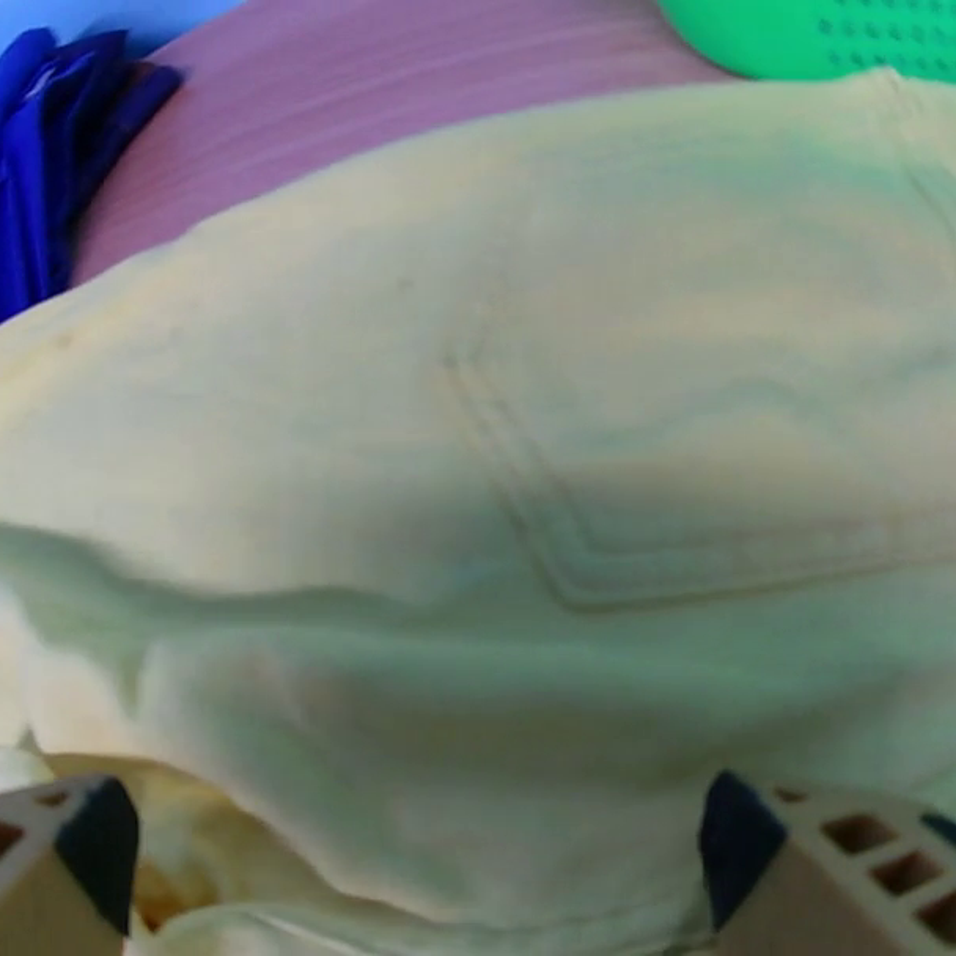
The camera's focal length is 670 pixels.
The off-center distance of the back pocket at pixel column 720, row 472 from the gripper centerline is 5 centimetres right.
The distance between the lens and the back pocket at pixel column 720, row 472 is 12 centimetres.
